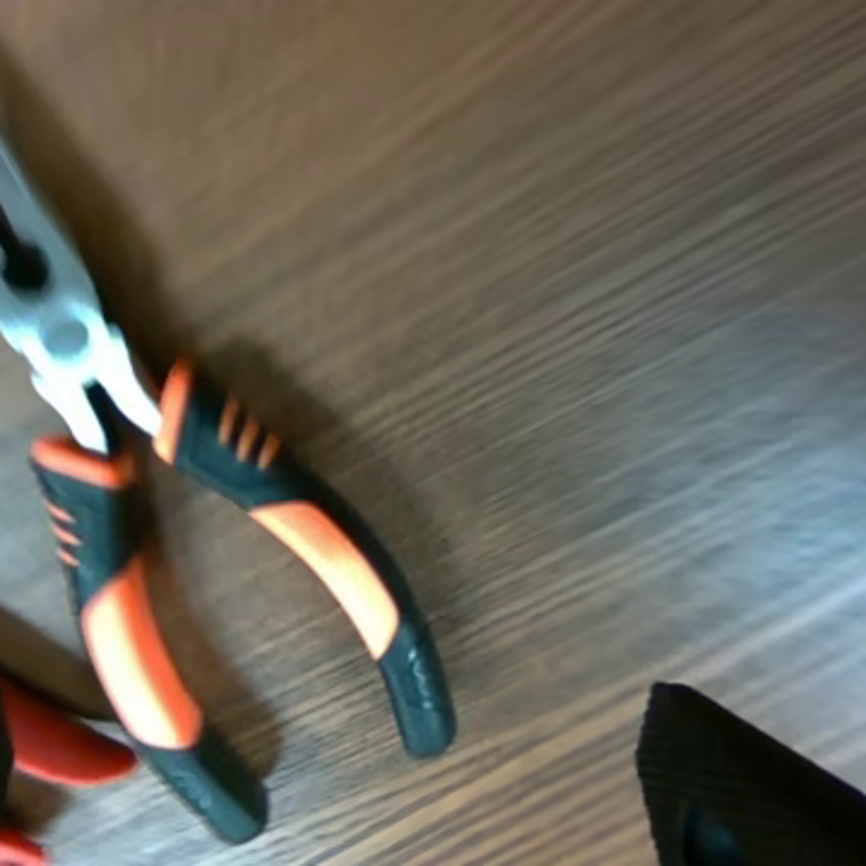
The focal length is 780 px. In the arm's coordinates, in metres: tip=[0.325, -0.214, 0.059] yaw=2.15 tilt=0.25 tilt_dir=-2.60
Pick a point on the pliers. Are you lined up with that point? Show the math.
Pliers: at (215, 443)
Where the gripper would land: (320, 570)
Gap right in the picture ~ -0.019 m
Gap up in the picture ~ 0.023 m
Picture right, in the arm's axes = (cos(yaw), sin(yaw)) = (cos(2.15), sin(2.15)) = (-0.547, 0.837)
Picture up, in the arm's axes = (-sin(yaw), cos(yaw)) = (-0.837, -0.547)
Move = gap right * picture right + gap up * picture up = -0.019 * (-0.547, 0.837) + 0.023 * (-0.837, -0.547) = (-0.009, -0.028) m
Goal = tip + move = (0.325, -0.214) + (-0.009, -0.028) = (0.316, -0.242) m
Length of the move = sqrt((-0.009)**2 + (-0.028)**2) = 0.029 m
Lined up (within 0.02 m)? 0.029 >= 0.02, so no
